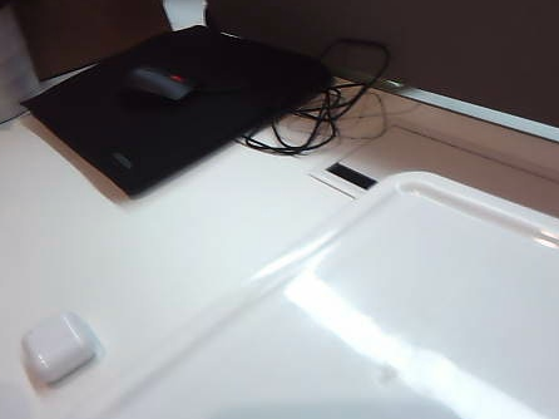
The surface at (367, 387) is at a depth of 15.8 centimetres.
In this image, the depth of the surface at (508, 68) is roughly 48.4 centimetres.
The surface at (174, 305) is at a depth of 44.8 centimetres.
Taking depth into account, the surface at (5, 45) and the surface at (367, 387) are 82.9 centimetres apart.
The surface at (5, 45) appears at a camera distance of 82.8 centimetres.
